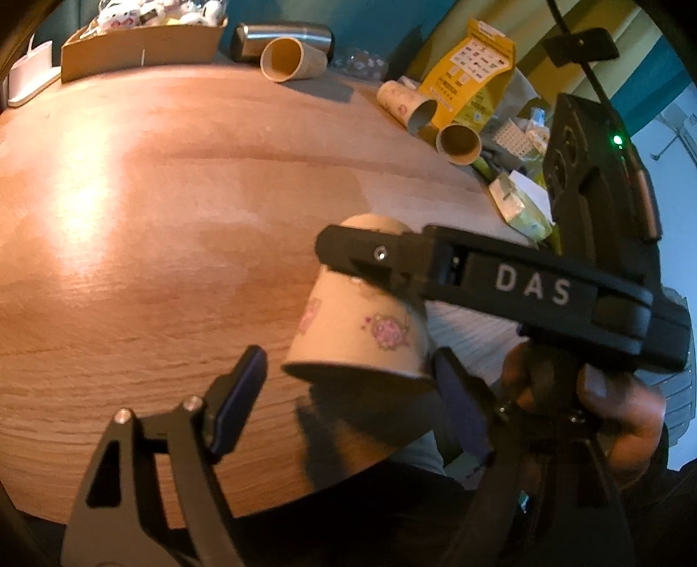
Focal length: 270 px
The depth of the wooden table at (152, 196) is 14.1 cm.
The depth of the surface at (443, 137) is 38.0 cm.
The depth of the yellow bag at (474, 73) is 34.3 cm.
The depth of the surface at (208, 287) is 13.9 cm.
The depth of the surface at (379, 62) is 39.5 cm.
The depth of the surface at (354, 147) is 27.5 cm.
